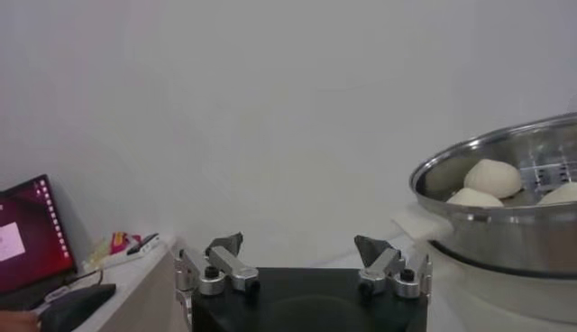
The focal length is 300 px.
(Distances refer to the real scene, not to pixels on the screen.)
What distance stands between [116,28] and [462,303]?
0.814 metres

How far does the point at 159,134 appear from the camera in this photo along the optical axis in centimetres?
68.7

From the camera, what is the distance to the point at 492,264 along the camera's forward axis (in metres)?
0.307

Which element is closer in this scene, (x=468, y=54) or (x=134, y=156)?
(x=468, y=54)

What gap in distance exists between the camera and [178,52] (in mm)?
647

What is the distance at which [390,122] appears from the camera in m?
0.663

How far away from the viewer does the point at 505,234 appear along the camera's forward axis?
0.928ft

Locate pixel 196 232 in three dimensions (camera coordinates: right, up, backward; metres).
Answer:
(-0.232, -0.161, -0.733)

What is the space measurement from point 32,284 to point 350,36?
37.28 inches

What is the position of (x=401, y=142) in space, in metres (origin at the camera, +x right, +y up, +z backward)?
(0.254, 0.055, -0.672)

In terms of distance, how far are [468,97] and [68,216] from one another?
39.23 inches

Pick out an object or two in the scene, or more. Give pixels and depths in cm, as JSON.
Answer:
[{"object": "steel steamer", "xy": [505, 186], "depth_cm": 42.7}]

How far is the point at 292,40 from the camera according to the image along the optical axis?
634mm

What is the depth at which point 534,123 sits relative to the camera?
0.444m

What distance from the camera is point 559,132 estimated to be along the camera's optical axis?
1.404 ft

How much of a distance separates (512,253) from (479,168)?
199mm

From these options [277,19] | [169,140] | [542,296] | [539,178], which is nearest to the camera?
[542,296]

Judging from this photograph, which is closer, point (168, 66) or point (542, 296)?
point (542, 296)
